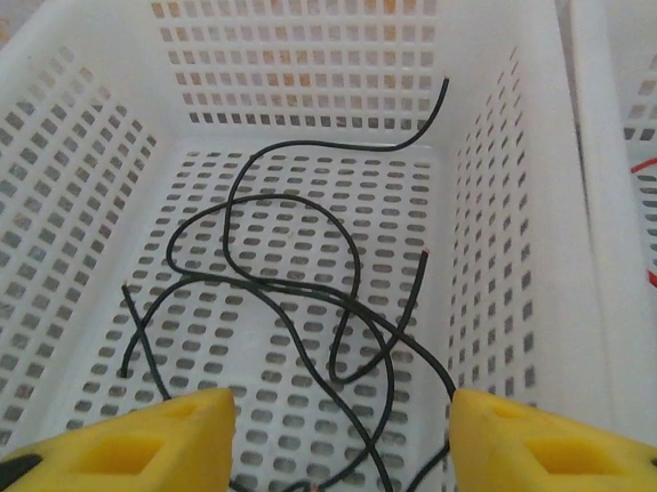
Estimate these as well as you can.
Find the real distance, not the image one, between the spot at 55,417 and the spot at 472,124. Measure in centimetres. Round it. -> 27 cm
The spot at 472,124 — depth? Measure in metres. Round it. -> 0.24 m
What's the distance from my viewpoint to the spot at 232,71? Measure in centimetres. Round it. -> 28 cm
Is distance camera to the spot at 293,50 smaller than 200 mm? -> No
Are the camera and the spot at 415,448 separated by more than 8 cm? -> Yes
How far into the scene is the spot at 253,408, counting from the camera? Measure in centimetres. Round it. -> 22 cm
